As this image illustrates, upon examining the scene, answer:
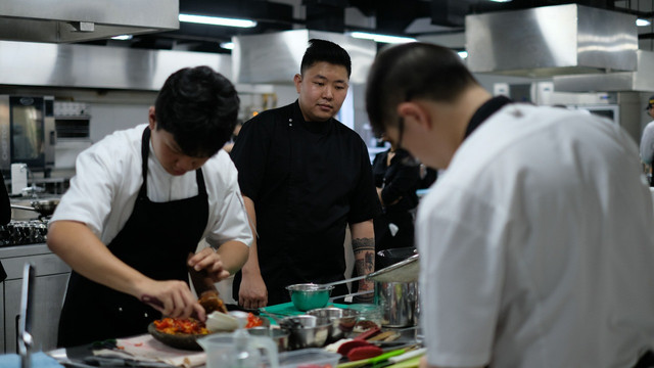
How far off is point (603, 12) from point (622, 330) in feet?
18.0

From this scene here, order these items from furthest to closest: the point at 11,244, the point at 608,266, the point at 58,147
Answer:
1. the point at 58,147
2. the point at 11,244
3. the point at 608,266

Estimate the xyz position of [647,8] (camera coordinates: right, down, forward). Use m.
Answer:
(5.49, -3.00, 12.23)

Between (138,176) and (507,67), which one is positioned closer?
(138,176)

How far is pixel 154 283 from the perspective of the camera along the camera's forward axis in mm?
1711

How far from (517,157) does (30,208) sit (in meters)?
3.91

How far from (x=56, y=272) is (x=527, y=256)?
3321 mm

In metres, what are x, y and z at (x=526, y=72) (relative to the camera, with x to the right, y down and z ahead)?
(1.79, -1.00, 6.39)

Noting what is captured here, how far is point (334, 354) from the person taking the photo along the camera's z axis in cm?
159

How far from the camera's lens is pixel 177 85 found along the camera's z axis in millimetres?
1773

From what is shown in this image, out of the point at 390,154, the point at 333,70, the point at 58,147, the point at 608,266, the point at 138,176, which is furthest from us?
the point at 58,147

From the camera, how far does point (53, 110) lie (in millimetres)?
8062

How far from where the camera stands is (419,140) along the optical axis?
1.30m

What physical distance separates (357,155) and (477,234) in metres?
1.87

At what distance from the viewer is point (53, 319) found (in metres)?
3.81

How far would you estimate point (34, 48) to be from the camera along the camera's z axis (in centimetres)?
772

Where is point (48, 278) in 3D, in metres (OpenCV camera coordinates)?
(-1.50, 0.51, 3.85)

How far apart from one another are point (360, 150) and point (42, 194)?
4.45 meters

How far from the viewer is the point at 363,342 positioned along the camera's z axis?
176 centimetres

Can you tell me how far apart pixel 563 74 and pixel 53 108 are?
18.0ft

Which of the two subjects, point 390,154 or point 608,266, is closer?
point 608,266

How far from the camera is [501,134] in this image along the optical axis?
44.8 inches
